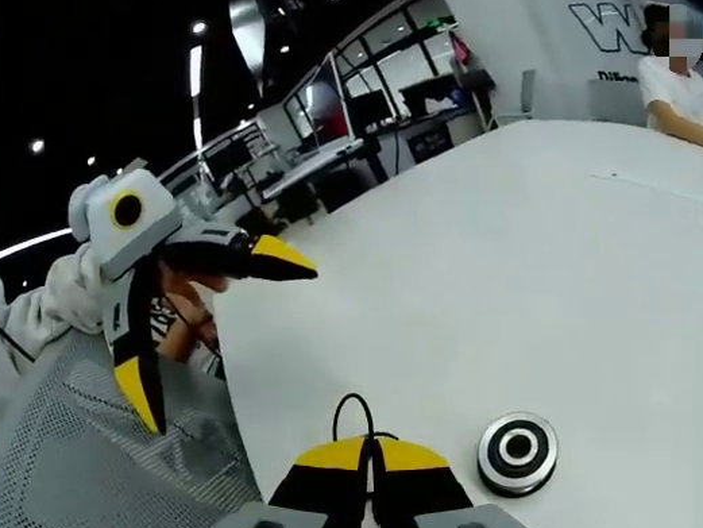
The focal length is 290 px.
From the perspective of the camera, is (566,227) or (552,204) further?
(552,204)

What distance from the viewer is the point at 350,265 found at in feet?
1.174

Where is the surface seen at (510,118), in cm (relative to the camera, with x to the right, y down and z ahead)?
(111.7, -110.1, 164.9)

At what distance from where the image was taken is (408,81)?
2655 mm

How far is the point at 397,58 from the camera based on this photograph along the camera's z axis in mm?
2586

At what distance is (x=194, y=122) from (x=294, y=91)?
4.729ft

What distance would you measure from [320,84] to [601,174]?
2.201 feet

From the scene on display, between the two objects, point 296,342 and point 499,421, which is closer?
point 499,421

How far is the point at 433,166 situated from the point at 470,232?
13.40 inches

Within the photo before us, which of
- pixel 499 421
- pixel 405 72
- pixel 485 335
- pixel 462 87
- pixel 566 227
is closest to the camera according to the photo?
pixel 499 421

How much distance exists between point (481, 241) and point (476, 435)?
8.37 inches

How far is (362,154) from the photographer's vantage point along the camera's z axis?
2.158ft

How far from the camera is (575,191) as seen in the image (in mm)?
295

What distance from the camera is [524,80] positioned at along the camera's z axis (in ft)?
4.585

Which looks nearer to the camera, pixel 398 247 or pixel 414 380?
pixel 414 380

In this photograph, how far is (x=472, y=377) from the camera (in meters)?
0.163

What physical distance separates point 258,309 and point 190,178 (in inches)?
158.20

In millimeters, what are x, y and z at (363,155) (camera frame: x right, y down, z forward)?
(27, -267, 670)

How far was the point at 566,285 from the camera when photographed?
0.186 metres

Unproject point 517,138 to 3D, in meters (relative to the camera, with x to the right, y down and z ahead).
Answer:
(0.419, -0.341, 0.601)

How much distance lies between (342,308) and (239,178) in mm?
2726

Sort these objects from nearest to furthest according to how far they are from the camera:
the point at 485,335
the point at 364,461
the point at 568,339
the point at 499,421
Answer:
the point at 364,461
the point at 499,421
the point at 568,339
the point at 485,335

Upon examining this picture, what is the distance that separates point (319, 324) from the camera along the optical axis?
0.281 m
